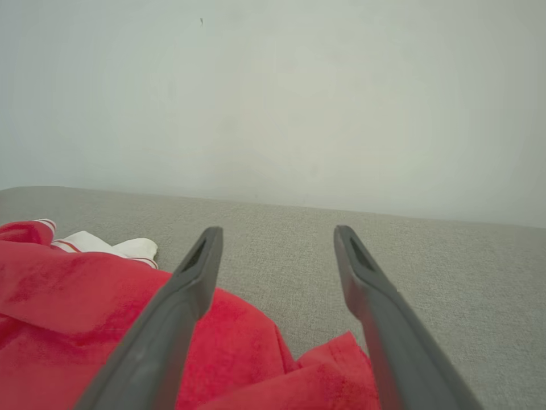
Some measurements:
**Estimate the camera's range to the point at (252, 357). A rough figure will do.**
0.17 meters

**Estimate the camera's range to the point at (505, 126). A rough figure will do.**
0.38 meters

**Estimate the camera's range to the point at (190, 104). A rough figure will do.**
0.50 meters

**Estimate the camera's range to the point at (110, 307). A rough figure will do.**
0.20 meters

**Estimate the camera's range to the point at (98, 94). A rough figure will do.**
0.54 meters

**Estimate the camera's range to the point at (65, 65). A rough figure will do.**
0.53 meters

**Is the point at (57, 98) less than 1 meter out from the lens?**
Yes

